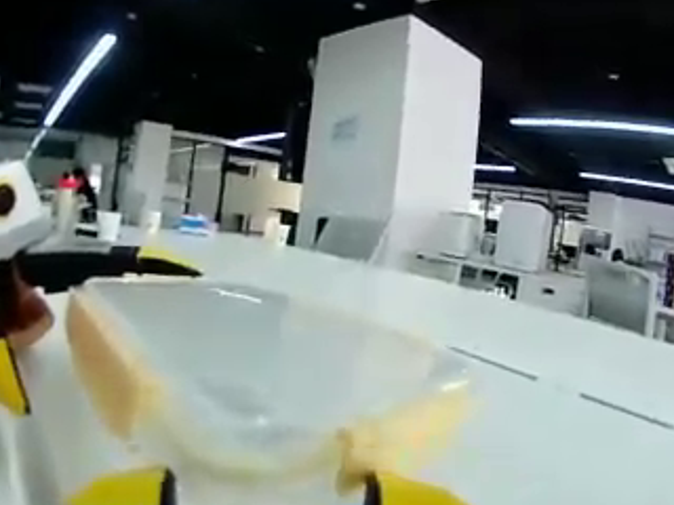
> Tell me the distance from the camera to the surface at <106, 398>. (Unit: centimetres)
Around 12.6 centimeters
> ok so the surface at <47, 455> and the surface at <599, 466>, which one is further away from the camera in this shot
The surface at <599, 466>
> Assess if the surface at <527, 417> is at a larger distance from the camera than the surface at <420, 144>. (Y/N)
N
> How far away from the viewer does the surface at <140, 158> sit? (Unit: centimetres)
Around 513.0 centimeters
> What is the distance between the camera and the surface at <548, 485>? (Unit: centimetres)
Around 22.4 centimeters
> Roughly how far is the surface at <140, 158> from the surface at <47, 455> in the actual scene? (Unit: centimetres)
Around 562.8 centimeters
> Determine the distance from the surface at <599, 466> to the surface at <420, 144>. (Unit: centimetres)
Around 311.1 centimeters
